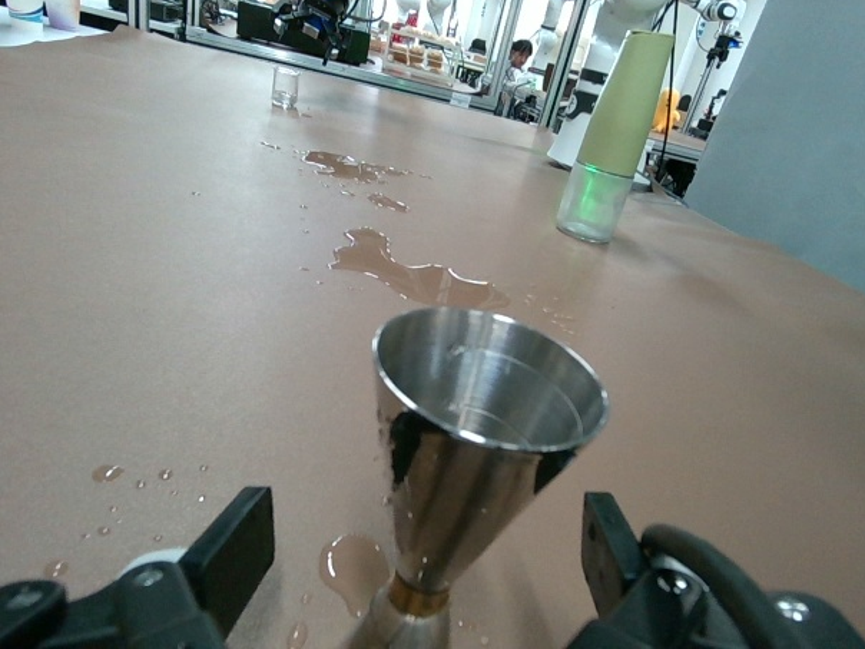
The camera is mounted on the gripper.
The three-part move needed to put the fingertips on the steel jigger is 0.6 inches right, 1.7 inches up and 1.3 inches back.
